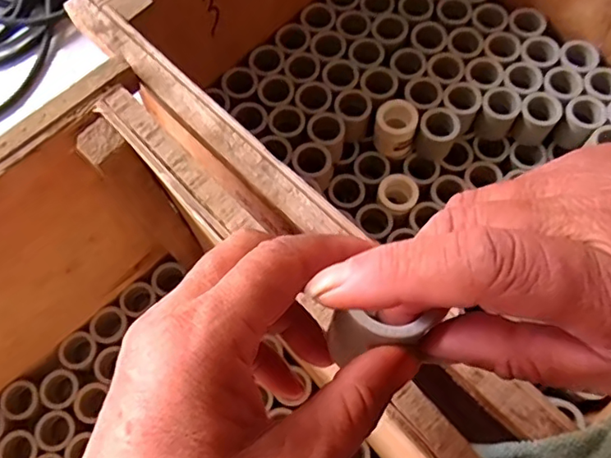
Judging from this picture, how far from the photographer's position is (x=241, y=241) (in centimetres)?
19.1

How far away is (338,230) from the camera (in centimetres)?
29.1

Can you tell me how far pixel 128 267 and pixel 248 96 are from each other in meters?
0.181

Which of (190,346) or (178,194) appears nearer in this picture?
(190,346)

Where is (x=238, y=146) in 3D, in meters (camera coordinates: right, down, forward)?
(-0.037, -0.045, 0.310)

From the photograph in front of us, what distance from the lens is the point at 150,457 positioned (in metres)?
0.137

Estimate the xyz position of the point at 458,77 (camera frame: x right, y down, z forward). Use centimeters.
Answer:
(13.3, -13.2, 49.3)

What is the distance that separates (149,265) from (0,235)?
169mm

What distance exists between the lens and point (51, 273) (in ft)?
1.318

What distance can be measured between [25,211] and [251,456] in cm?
26.1

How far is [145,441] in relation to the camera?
139 mm

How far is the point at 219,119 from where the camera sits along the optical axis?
31.6 centimetres

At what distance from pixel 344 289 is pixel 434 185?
35.8cm

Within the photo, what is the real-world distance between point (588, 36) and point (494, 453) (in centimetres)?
38.9

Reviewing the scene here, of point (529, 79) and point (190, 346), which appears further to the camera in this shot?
point (529, 79)

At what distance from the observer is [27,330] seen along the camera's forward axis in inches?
17.21

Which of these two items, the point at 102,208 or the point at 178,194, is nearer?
the point at 178,194

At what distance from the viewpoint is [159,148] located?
0.987 ft

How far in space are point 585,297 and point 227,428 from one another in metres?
0.094

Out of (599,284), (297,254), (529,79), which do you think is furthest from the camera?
(529,79)

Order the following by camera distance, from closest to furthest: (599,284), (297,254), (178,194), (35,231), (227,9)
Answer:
(599,284) → (297,254) → (178,194) → (35,231) → (227,9)

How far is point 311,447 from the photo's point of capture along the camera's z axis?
156mm

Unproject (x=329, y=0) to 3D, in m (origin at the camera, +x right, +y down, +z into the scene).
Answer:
(0.022, -0.213, 0.526)
